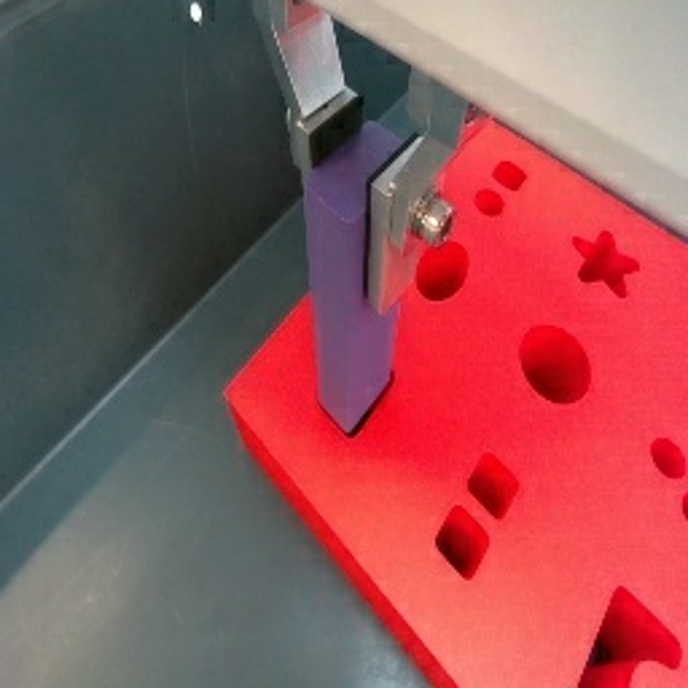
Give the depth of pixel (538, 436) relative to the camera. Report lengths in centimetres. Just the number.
19.7

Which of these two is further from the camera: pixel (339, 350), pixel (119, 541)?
pixel (119, 541)

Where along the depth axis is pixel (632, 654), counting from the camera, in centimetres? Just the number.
18.6

